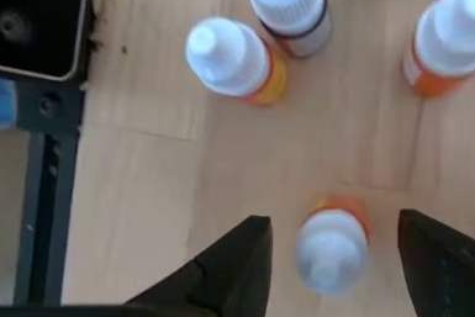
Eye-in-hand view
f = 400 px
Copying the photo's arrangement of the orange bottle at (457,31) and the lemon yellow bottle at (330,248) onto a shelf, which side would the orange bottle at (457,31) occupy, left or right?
Right.
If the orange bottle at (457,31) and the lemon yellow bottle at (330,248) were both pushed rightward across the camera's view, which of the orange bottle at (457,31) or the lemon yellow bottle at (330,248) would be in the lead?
The orange bottle.
